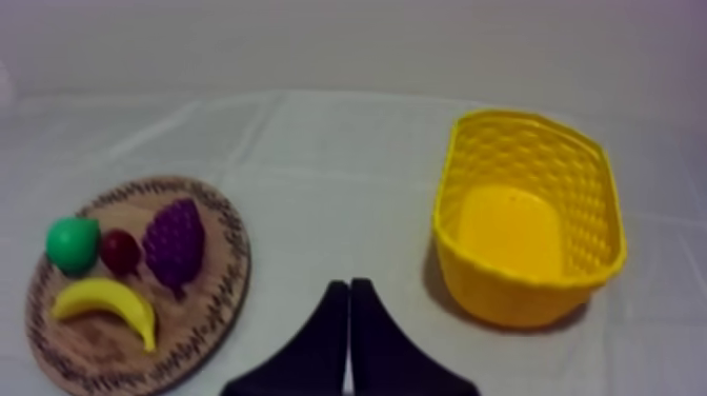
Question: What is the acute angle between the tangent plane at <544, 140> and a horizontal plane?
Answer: About 84 deg.

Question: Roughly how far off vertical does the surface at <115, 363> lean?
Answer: About 79 deg.

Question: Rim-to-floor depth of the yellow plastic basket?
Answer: About 0.11 m.

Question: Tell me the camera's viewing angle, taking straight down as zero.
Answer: About 43 deg.

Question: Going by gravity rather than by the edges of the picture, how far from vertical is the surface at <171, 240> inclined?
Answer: About 78 deg.

